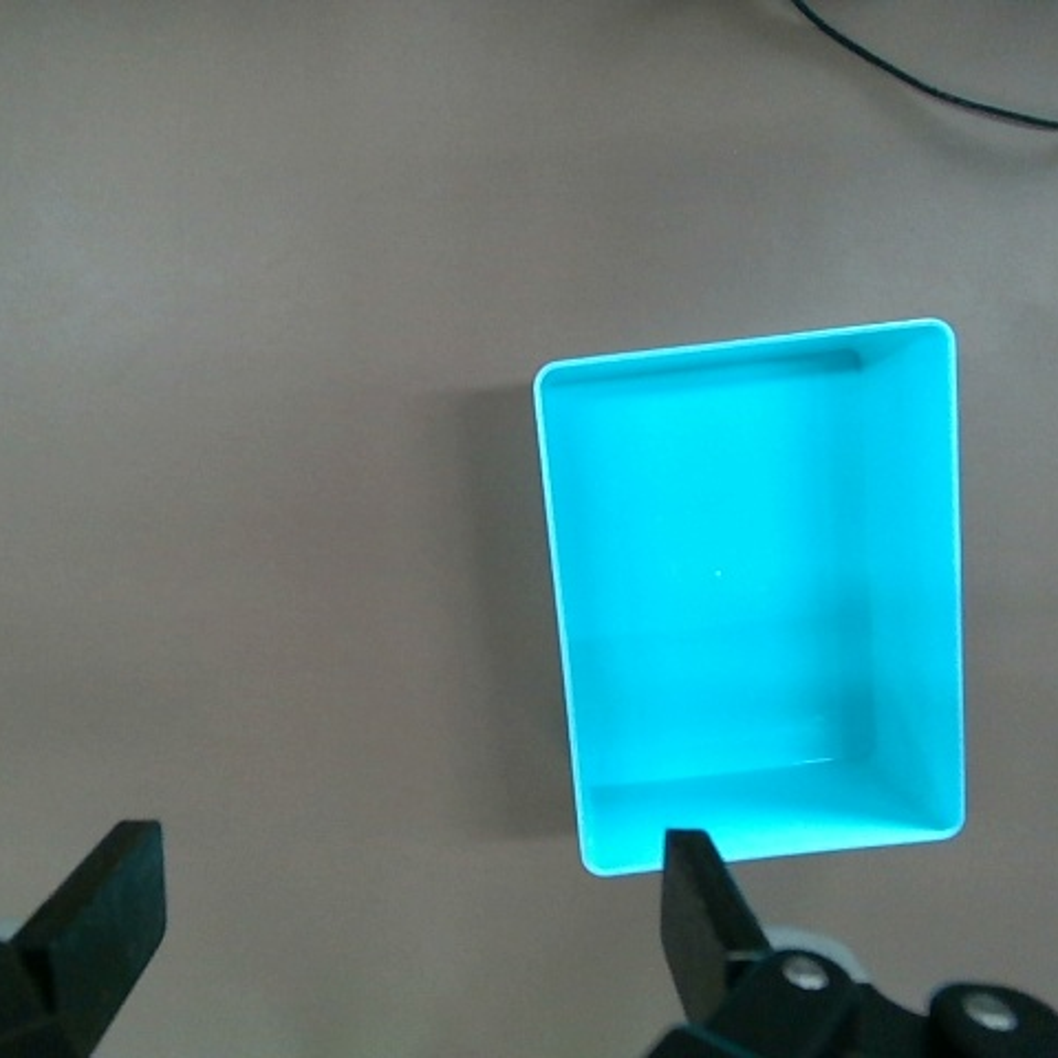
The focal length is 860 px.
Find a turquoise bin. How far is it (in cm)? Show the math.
Pixel: (752, 494)
Endpoints: (559, 618), (960, 577)
Size in the image = √((960 - 559)² + (618 - 577)²) = 403 px
True size ≈ 25.6 cm
Distance = focal length × true size / size in the image = 860 × 25.6 / 403 = 54.6 cm
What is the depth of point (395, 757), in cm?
63.0
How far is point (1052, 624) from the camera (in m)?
0.612
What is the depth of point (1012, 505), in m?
0.598
